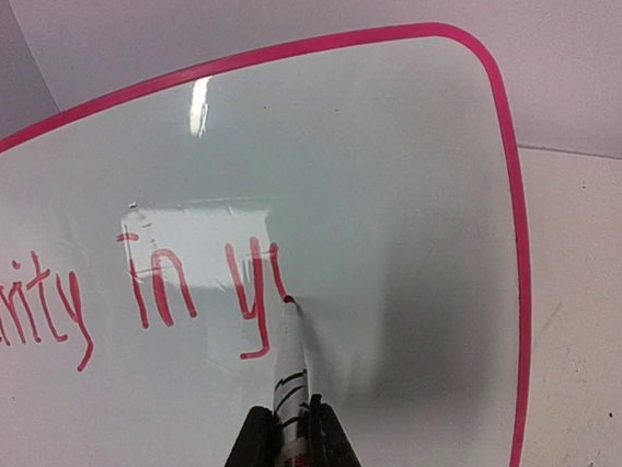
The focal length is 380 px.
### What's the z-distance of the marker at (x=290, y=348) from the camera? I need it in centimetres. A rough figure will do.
Depth: 11 centimetres.

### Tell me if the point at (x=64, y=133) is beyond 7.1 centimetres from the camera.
yes

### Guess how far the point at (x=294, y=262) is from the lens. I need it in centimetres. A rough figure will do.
Approximately 13 centimetres.

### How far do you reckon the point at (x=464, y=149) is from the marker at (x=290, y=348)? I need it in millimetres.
Close to 89 millimetres.

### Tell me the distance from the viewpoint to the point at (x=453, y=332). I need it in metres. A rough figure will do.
Looks like 0.13 metres.

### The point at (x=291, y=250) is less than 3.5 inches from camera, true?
no

